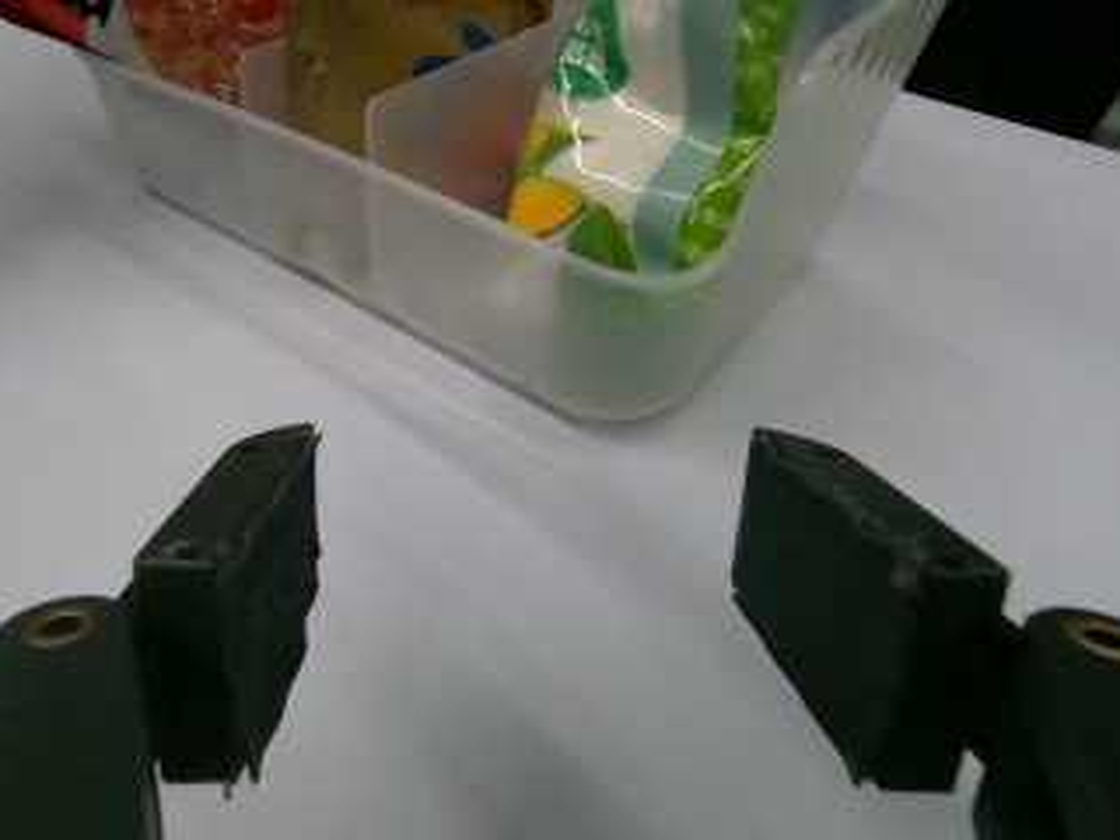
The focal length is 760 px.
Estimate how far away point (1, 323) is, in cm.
22.4
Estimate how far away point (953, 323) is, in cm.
22.5
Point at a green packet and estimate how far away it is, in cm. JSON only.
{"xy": [652, 120], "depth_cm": 15.7}
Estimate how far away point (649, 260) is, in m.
0.157
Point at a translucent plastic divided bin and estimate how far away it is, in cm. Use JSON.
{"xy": [600, 341], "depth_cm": 16.5}
